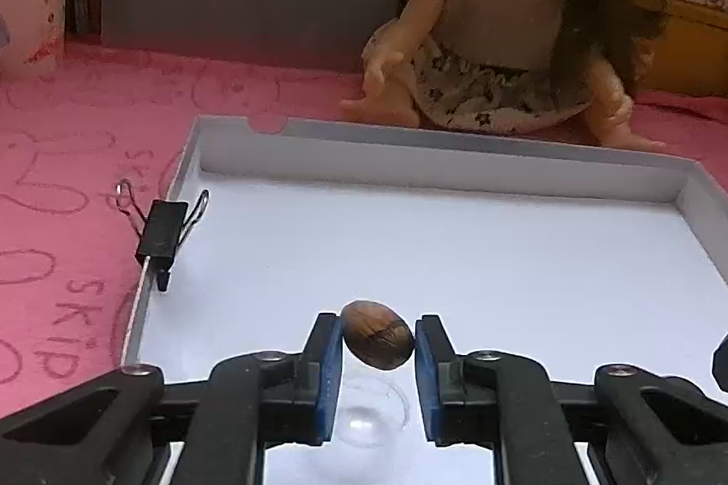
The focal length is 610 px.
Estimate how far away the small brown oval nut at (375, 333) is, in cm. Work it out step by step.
True span ≈ 1.5 cm
Edge pixels: (354, 355), (396, 313)
Apparent span = √((396 − 354)² + (355 − 313)²) = 59 px
Depth = focal length × true span / apparent span = 610 × 1.5 / 59 = 15.5 cm
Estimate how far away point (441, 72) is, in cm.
41.1
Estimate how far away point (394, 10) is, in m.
0.439
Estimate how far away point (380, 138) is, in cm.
31.6
